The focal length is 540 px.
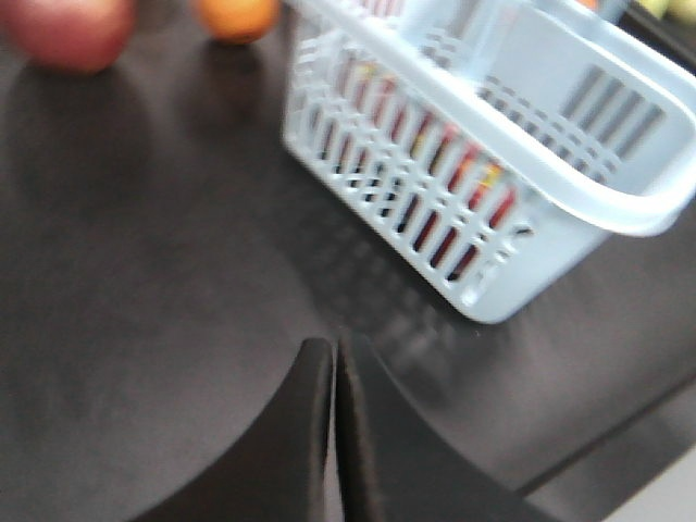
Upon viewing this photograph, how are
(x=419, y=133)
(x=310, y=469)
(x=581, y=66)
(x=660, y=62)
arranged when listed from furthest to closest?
(x=581, y=66) → (x=660, y=62) → (x=419, y=133) → (x=310, y=469)

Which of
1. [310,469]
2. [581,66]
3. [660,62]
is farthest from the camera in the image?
[581,66]

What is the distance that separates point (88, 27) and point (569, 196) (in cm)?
34.3

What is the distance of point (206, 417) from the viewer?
0.28 metres

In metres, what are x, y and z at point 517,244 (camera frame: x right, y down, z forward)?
(0.103, 0.003, 0.308)

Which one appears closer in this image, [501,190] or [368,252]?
[501,190]

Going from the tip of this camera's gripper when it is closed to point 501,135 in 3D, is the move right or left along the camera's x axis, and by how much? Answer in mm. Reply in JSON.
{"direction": "right", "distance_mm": 81}

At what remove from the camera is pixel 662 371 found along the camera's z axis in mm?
394

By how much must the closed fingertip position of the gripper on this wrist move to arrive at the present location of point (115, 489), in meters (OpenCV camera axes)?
(-0.102, 0.086, 0.131)

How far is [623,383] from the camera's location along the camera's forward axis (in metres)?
0.38

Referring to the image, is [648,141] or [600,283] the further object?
[600,283]

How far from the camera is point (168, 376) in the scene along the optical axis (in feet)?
0.96

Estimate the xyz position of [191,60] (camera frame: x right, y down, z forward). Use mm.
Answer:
(-129, -160, 482)

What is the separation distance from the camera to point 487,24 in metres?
0.43

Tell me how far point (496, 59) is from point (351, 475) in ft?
1.38

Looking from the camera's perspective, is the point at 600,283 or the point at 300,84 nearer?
the point at 300,84

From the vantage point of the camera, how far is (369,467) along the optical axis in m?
0.07

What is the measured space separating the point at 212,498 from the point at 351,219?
349 mm

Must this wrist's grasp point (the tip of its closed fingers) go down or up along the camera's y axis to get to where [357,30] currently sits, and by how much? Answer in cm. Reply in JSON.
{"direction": "up", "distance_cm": 14.5}

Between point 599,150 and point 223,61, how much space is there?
32.9cm

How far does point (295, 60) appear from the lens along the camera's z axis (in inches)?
14.25

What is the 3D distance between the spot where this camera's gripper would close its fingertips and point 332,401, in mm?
16

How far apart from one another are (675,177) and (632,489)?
16.7 cm

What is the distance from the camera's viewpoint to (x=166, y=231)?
0.35 metres

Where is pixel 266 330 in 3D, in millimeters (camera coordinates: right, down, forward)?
(-42, 55, 327)

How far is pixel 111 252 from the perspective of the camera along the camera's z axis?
333 mm

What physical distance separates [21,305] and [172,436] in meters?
0.11
